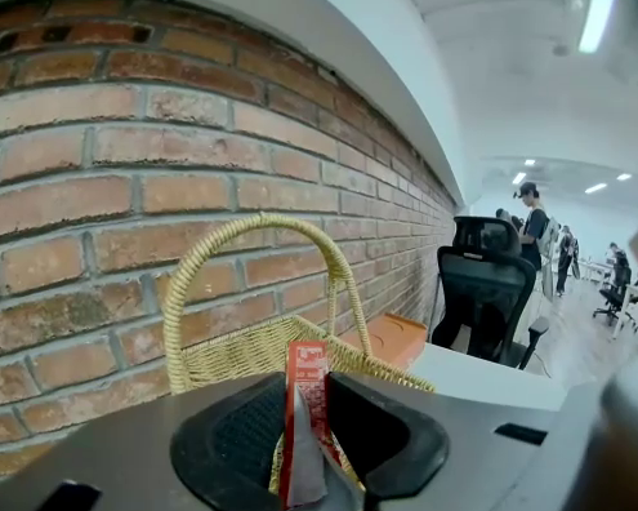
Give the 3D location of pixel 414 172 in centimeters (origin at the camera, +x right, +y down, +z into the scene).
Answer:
(43.5, -38.5, 83.2)

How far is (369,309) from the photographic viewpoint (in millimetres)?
581

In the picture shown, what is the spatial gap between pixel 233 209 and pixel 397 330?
48.1 cm

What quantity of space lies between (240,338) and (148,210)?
0.182 m

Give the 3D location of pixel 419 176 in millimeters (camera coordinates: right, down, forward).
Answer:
(498, -399, 901)

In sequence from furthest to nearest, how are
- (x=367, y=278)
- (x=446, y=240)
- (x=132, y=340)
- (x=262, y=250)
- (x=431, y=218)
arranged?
(x=446, y=240) > (x=431, y=218) > (x=367, y=278) > (x=262, y=250) > (x=132, y=340)

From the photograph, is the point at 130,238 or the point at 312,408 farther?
the point at 130,238

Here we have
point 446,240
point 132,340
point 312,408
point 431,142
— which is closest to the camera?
point 312,408

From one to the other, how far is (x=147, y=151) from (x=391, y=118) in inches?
24.70

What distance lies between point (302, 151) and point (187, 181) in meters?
0.209

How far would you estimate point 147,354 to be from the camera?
16.6cm

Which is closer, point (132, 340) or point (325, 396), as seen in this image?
point (325, 396)

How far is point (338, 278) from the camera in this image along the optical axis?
0.168m

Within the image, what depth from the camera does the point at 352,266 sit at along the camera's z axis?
48.5 cm

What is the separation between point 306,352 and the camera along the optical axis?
0.351 feet

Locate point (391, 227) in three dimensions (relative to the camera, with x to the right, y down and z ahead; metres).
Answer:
(0.246, -0.097, 0.653)

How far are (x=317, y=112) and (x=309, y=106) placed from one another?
0.023 m

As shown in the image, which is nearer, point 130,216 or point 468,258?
point 130,216

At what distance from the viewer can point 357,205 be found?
1.587 ft

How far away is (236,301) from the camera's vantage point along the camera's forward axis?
0.260m

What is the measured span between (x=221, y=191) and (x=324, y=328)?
34.3 cm

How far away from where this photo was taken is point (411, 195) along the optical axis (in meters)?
0.809

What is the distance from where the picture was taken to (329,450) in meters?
0.072
